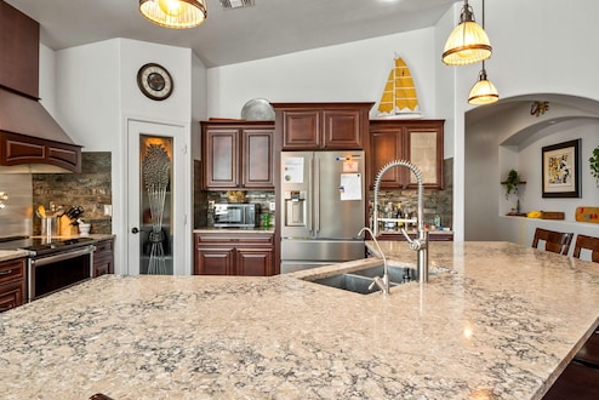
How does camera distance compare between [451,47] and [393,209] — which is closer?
[451,47]

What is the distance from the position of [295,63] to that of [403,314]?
4.50m

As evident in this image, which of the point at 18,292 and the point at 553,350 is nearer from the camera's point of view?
the point at 553,350

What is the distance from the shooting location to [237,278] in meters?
1.80

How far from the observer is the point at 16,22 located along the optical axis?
334cm

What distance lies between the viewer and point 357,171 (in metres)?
4.40

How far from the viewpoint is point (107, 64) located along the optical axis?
404cm

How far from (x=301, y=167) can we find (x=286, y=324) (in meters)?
3.35

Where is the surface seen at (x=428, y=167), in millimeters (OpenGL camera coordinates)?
(1554, 387, -4677)

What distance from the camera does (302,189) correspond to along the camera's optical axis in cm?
440

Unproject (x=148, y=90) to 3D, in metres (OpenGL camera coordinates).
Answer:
(-1.64, 1.19, -4.17)

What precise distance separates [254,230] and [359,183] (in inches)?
52.6

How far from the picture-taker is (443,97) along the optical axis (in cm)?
467

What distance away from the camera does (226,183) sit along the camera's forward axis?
4786 millimetres

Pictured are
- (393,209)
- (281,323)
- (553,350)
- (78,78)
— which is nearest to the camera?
(553,350)

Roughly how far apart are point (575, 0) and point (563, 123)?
1.97 m

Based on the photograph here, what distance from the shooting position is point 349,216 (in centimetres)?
436

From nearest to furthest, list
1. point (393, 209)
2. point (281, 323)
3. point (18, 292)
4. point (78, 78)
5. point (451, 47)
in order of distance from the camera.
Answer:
point (281, 323)
point (451, 47)
point (18, 292)
point (78, 78)
point (393, 209)

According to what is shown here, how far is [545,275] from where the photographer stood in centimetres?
183

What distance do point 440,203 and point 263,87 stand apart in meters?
2.74

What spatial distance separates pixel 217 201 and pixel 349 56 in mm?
2591

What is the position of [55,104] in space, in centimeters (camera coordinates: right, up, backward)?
(-260, 101, -407)

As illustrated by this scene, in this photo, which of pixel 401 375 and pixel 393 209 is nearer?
pixel 401 375
